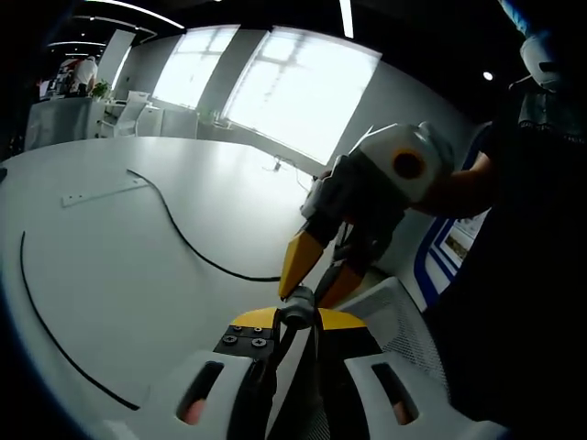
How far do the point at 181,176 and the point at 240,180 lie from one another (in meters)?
0.301

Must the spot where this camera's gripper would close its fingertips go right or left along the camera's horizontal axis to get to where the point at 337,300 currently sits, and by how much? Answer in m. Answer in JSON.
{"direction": "right", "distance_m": 0.027}

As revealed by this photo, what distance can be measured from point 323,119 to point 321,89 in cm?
45.6

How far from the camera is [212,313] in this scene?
0.258 metres

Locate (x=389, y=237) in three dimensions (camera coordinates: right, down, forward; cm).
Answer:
(8.4, 1.4, 16.3)

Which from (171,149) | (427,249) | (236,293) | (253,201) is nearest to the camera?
(236,293)

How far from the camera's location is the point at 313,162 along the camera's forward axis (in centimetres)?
237.6

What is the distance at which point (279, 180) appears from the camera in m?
1.183

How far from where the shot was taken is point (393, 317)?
24.9cm

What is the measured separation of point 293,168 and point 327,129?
87.5cm

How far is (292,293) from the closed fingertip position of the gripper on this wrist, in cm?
1.9

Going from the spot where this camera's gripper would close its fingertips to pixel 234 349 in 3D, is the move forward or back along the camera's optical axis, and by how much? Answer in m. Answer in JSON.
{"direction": "back", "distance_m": 0.047}

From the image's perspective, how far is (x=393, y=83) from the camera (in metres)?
1.696

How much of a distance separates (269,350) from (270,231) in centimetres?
51.0

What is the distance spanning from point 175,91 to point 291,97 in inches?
110.03

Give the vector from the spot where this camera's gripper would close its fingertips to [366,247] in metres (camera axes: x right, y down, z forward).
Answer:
(0.055, -0.038, 0.039)

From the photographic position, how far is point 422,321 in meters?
0.200

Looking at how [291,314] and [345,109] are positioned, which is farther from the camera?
[345,109]

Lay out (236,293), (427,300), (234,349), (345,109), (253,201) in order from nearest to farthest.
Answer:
(234,349), (236,293), (253,201), (427,300), (345,109)

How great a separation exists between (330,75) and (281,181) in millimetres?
1993

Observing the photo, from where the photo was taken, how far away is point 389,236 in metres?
0.163

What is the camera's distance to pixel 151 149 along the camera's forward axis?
0.688 meters

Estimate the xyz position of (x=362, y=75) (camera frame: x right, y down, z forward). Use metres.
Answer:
(0.853, -1.912, 1.884)

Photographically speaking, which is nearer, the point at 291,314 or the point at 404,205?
the point at 291,314

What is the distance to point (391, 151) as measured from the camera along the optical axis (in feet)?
0.436

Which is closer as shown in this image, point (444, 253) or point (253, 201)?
point (253, 201)

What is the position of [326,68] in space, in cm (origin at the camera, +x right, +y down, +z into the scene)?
(39.4, -210.4, 200.9)
